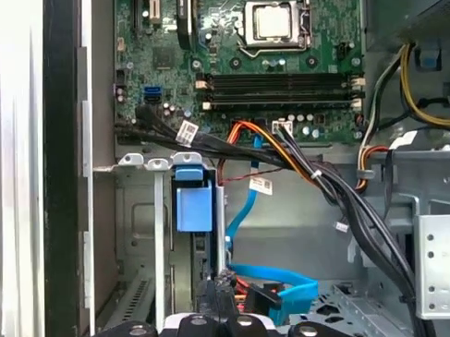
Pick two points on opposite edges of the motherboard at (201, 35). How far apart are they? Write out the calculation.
Real size ≈ 24.3 cm
Opposite edges: (115, 35), (360, 35)
Apparent size = 360 - 115 = 245 px
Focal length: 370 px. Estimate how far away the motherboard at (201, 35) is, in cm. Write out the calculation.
Depth = focal length * real size / apparent size = 370 * 24.3 / 245 = 36.7 cm
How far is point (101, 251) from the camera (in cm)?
31.0
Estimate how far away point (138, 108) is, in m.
0.33
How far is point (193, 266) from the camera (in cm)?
22.7
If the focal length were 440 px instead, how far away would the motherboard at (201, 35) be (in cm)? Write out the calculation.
Depth = focal length * real size / apparent size = 440 * 24.3 / 245 = 43.6 cm
